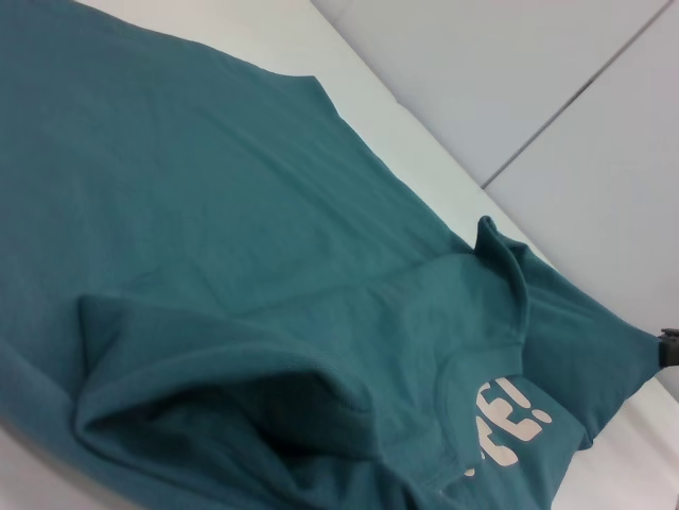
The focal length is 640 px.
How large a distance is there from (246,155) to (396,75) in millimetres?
618

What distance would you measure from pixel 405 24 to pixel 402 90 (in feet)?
0.331

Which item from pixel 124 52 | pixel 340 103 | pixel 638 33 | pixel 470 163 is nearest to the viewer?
pixel 124 52

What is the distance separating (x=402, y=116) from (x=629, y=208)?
333mm

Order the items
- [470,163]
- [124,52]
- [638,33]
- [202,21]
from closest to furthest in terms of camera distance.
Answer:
[124,52] < [202,21] < [638,33] < [470,163]

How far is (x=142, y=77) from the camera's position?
445mm

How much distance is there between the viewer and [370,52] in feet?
3.456

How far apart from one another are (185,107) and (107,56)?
0.191 feet

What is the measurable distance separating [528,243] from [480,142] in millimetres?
171

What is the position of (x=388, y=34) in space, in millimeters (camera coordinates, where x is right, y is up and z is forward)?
(90, 359, 1036)

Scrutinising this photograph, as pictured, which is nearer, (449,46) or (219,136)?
(219,136)

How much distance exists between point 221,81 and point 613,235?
1.930 feet

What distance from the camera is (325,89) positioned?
2.445 feet

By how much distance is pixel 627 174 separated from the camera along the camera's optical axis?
0.861 metres

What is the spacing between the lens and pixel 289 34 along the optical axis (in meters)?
0.813

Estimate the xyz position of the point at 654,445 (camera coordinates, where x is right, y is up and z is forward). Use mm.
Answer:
(339, -196, 688)

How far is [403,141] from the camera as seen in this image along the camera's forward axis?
832mm

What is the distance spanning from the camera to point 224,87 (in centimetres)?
52.8

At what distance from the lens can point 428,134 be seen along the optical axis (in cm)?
98.3

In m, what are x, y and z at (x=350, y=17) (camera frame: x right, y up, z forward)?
(0.030, 0.399, 1.072)

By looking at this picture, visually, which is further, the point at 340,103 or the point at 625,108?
the point at 625,108

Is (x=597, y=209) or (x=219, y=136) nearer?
(x=219, y=136)

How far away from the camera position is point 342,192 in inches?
21.10
